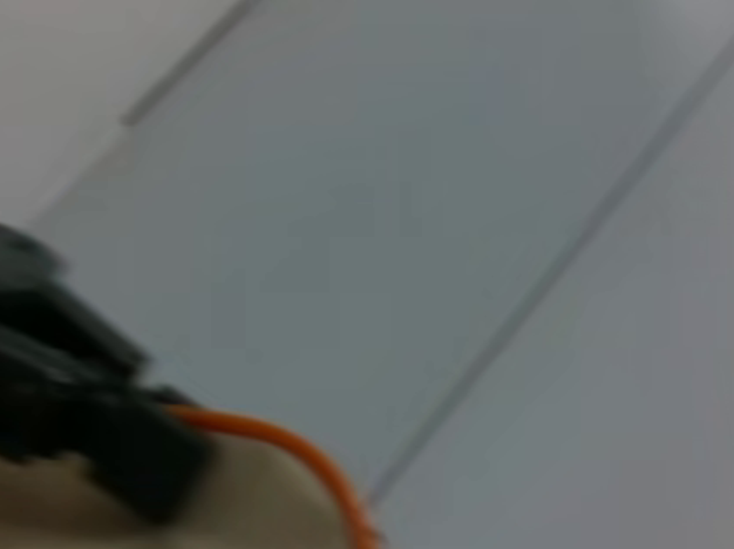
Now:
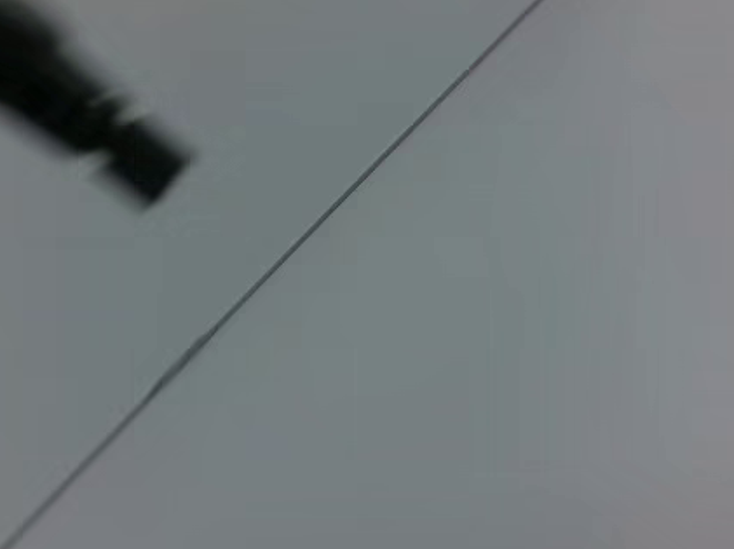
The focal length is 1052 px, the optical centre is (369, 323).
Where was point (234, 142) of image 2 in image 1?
[319, 364]
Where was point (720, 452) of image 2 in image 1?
out of view
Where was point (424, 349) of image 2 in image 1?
out of view
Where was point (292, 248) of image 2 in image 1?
[388, 476]
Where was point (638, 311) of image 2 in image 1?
out of view
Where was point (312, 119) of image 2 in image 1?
[402, 331]
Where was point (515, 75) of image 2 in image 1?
[622, 262]
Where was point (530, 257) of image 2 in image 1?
[668, 464]
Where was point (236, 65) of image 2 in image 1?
[317, 284]
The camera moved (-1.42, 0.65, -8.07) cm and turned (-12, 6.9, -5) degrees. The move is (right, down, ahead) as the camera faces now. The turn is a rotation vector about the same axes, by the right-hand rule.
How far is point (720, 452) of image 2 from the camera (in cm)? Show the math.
Match in image 1: out of view, so can't triangulate
Depth ≈ 57.0 cm
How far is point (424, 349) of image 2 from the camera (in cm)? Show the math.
Match in image 1: out of view, so can't triangulate
Depth ≈ 62.6 cm
